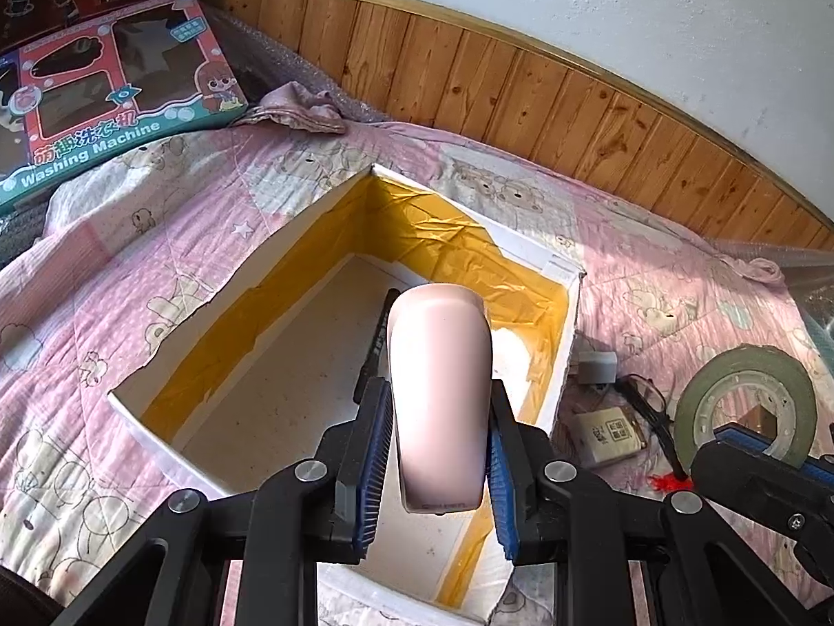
**Question:** Let's figure out how wide the pink case is.
(a) 0.036m (b) 0.058m (c) 0.022m (d) 0.094m
**Answer:** (c)

**Question:** Could you figure out which of the pink case and the cardboard box at (241, 390) is farther away?
(a) the pink case (b) the cardboard box
**Answer:** (b)

**Question:** How far is the pink case at (440, 337) to the cardboard box at (241, 390)?
(a) 0.539m (b) 0.155m (c) 0.083m (d) 0.289m
**Answer:** (d)

